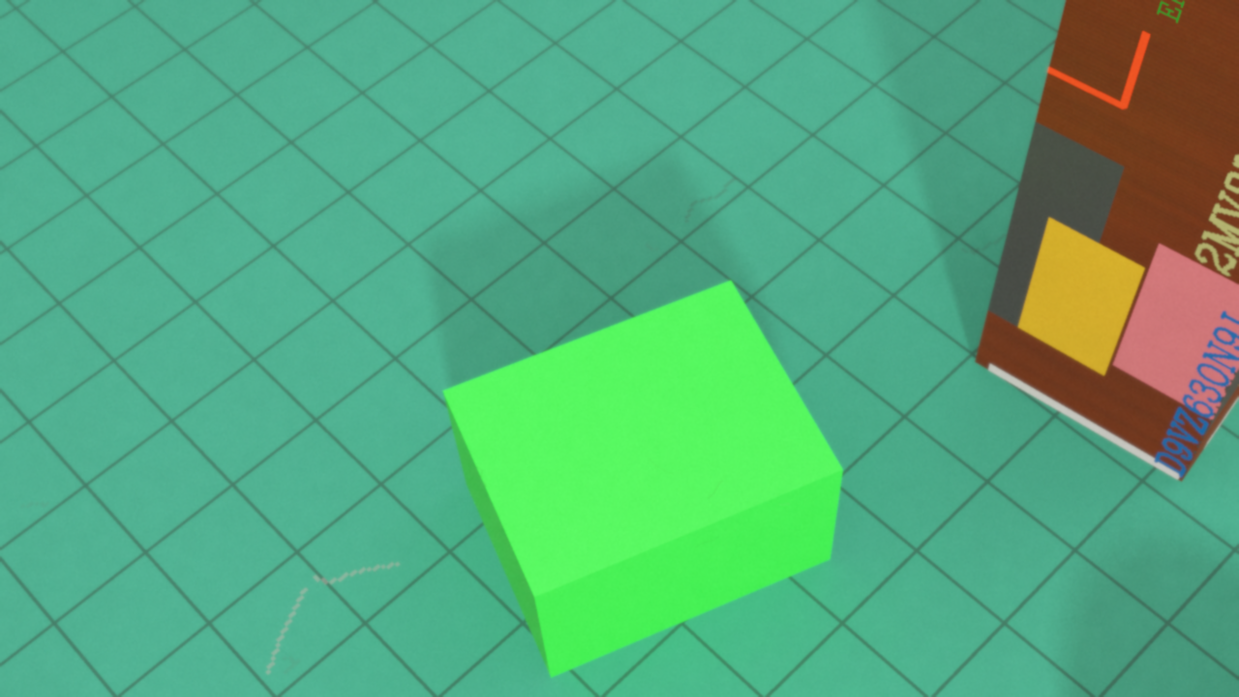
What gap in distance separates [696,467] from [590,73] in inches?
3.98

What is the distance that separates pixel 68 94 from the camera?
0.970 feet

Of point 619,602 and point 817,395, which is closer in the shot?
point 619,602

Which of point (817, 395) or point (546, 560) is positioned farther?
point (817, 395)

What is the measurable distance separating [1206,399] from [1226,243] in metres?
0.03

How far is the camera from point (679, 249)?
10.64 inches

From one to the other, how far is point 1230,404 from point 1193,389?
0.065ft

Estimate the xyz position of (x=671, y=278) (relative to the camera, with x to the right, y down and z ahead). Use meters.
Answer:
(0.008, -0.011, 0.267)

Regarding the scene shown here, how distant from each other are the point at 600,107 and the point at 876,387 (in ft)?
0.24

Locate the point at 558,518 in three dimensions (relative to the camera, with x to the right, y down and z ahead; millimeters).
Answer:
(-8, 22, 214)

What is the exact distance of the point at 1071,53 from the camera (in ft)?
0.64

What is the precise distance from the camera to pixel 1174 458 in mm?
238

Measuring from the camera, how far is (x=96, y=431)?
25.5cm

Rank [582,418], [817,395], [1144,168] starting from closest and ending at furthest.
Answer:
[1144,168], [582,418], [817,395]

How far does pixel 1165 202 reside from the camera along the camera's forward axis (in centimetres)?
20.3

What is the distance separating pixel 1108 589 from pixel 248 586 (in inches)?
4.90

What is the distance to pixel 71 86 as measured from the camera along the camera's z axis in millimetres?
297

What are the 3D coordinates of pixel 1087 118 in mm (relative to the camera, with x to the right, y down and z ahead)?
(58, -28, 201)

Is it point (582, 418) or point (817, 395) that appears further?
point (817, 395)

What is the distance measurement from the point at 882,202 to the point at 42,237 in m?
0.14

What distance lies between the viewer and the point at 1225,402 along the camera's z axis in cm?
23.0

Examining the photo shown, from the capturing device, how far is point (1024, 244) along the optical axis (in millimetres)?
226

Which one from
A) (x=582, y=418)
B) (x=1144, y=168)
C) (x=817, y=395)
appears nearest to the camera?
(x=1144, y=168)
